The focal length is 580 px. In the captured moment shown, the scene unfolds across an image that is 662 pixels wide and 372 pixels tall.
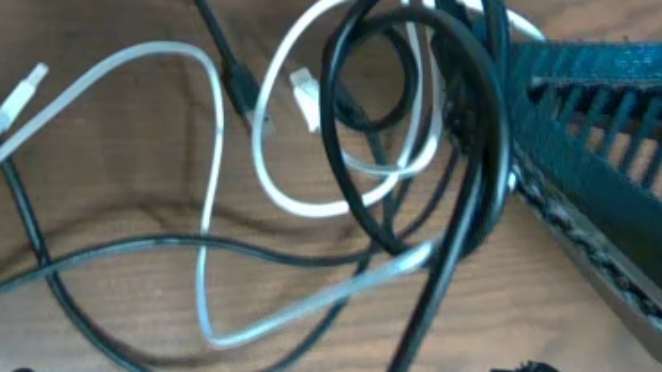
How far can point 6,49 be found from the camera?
0.705 ft

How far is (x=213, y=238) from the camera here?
0.808ft

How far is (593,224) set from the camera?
109mm

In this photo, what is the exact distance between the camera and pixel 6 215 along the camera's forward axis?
0.206 meters

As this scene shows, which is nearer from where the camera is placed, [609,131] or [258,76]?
[609,131]

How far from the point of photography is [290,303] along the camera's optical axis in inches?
10.38

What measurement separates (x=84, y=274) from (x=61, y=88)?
0.245 ft

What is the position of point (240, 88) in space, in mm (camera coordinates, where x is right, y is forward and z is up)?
(-42, 267, 45)

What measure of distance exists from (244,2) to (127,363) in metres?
0.171

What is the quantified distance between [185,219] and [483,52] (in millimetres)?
159

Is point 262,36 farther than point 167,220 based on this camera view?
Yes

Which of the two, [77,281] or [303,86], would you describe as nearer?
[77,281]

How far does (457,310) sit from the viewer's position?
317 mm

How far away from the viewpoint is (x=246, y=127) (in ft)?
0.873

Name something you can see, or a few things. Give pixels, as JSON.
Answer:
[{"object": "white cord", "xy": [260, 142]}]

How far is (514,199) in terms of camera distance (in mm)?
354

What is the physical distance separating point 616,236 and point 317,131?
7.58 inches

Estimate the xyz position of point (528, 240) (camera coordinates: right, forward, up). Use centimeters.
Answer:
(11.6, 35.5, -3.3)
